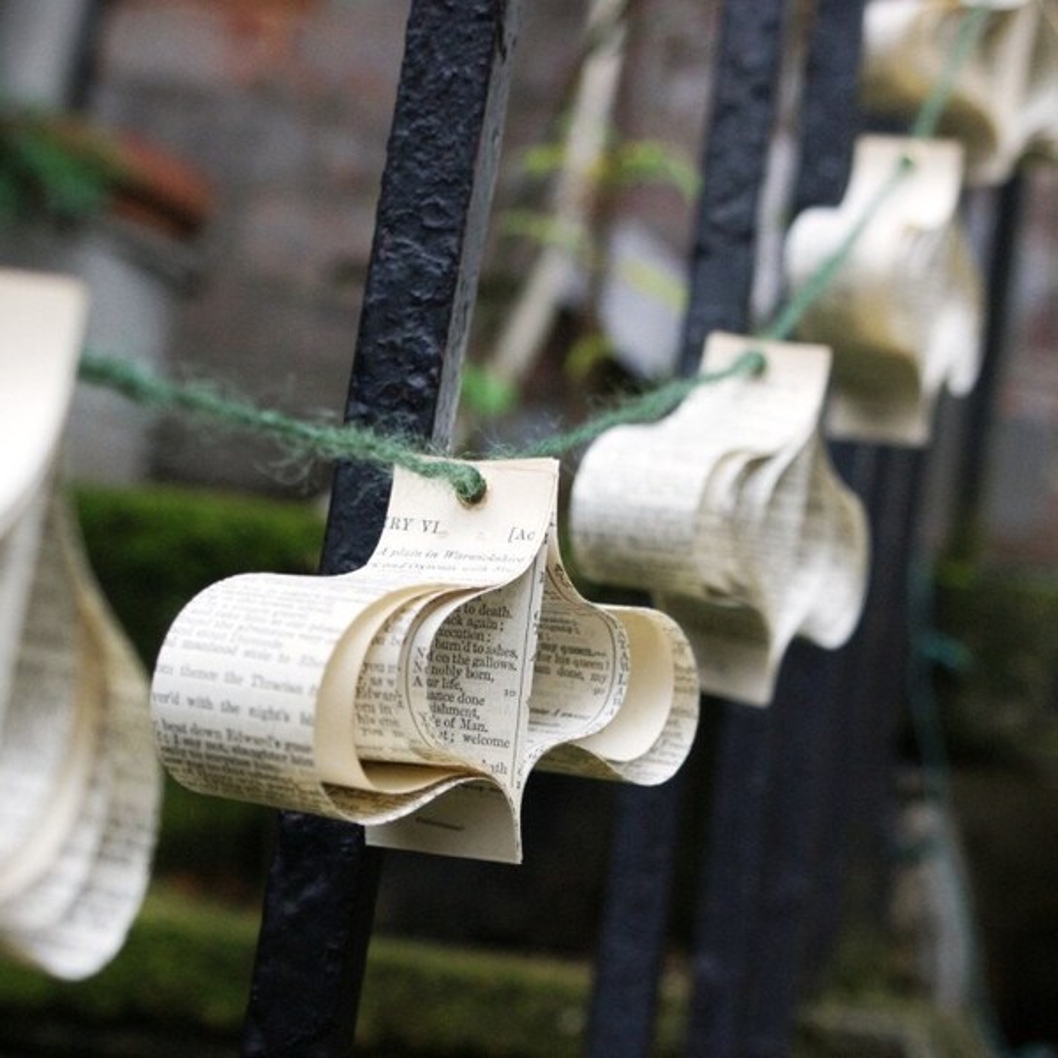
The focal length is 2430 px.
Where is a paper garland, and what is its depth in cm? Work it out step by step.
Location: (422, 678)
Edges: (152, 699), (686, 651)
Apparent size = √((686 - 152)² + (699 - 651)²) = 536 px
Actual size ≈ 9.2 cm
Distance = focal length × actual size / apparent size = 2430 × 9.2 / 536 = 41.7 cm
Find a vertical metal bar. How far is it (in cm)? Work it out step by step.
Location: (868, 685)
Edges: (815, 967), (907, 452)
Apparent size = √((907 - 815)² + (967 - 452)²) = 523 px
Actual size ≈ 18.5 cm
Distance = focal length × actual size / apparent size = 2430 × 18.5 / 523 = 86.0 cm
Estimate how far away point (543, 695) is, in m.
0.43
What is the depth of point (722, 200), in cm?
55.5
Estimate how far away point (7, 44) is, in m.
1.22
